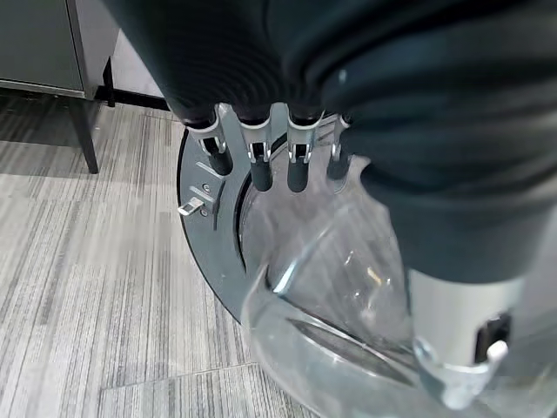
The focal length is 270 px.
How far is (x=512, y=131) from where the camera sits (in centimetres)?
5.0

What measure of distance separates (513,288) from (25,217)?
920 mm

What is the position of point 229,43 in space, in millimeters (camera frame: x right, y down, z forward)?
(-13, -43, 65)

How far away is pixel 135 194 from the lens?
80.5 centimetres

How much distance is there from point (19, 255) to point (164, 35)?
79.8 cm

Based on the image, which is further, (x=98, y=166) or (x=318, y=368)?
(x=98, y=166)

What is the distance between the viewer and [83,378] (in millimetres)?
513

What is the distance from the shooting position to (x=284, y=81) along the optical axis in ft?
0.246

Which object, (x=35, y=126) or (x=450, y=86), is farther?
(x=35, y=126)

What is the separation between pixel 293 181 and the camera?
0.172 m

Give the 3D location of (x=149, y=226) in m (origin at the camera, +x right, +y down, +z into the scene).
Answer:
(-0.378, 0.006, 0.762)

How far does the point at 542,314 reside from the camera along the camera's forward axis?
164 millimetres

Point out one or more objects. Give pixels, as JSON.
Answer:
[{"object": "dark door ring", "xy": [203, 227]}, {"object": "glass bowl", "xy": [332, 297]}]

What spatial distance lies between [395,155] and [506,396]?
0.243 metres

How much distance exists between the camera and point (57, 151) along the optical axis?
80.5 cm

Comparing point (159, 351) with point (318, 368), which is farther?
point (159, 351)

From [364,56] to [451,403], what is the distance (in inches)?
3.92

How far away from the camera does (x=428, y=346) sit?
82 millimetres
